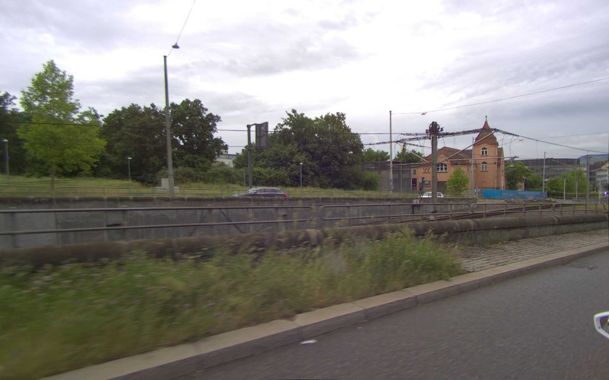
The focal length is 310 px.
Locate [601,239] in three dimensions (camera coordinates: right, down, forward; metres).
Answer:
(8.74, 1.34, 9.26)

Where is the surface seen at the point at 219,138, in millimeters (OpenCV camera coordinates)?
(-13800, -8202, 49579)

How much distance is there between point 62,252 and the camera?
14.3 metres

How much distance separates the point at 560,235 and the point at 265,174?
1561 inches

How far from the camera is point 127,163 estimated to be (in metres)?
46.1

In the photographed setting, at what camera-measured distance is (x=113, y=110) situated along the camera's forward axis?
5050 cm

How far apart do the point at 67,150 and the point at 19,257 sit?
12869 mm

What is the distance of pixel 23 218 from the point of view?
44.0ft

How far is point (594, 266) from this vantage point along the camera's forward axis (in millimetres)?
6387

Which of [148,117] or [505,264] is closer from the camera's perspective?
[505,264]

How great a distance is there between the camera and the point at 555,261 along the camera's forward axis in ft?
22.2

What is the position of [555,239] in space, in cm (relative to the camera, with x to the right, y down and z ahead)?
(717, 131, 900)

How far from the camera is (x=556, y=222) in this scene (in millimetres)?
10755

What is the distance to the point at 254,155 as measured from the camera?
5875cm

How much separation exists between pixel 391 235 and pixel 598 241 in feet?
25.5

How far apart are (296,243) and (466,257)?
140 inches

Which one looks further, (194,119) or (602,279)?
(194,119)

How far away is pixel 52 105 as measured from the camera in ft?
77.6

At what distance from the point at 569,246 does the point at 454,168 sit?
2281 inches

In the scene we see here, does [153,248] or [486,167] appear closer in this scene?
[153,248]

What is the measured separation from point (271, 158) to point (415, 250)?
47.7 meters

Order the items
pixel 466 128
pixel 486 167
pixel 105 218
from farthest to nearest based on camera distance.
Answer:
pixel 486 167 > pixel 466 128 > pixel 105 218

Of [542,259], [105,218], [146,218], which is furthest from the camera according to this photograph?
[146,218]
